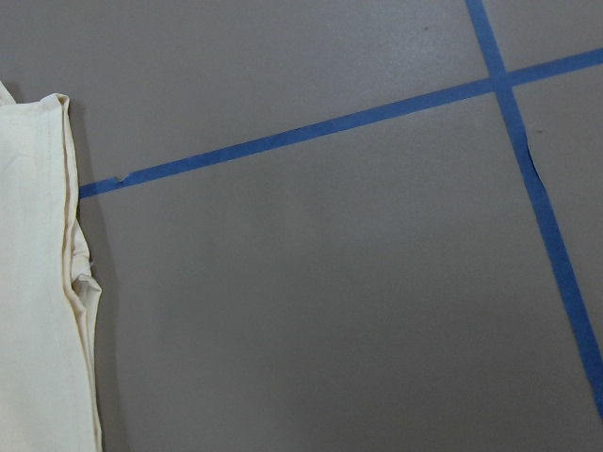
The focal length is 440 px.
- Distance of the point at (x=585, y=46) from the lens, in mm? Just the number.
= 264
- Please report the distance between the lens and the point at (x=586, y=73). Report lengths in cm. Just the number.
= 26.0
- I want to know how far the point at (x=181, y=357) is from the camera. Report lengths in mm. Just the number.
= 274
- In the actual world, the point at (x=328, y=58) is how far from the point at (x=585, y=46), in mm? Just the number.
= 159
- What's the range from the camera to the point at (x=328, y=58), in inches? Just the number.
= 11.9
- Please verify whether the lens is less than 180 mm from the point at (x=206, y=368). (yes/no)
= no
